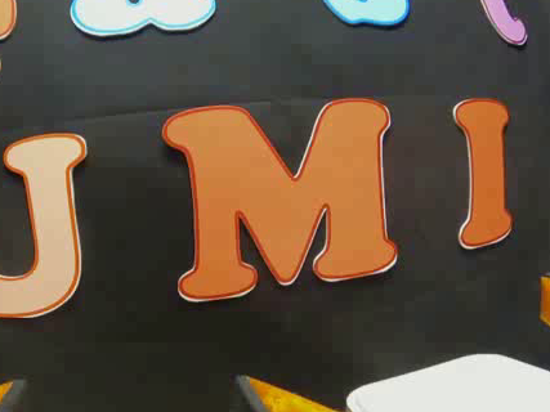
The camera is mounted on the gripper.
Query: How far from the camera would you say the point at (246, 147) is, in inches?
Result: 22.5in
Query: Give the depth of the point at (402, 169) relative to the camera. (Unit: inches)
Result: 25.8in
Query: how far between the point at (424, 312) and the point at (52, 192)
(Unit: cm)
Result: 65.0cm
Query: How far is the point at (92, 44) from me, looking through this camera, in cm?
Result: 54.7cm
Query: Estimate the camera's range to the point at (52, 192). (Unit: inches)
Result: 20.3in
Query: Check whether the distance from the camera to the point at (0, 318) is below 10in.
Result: no
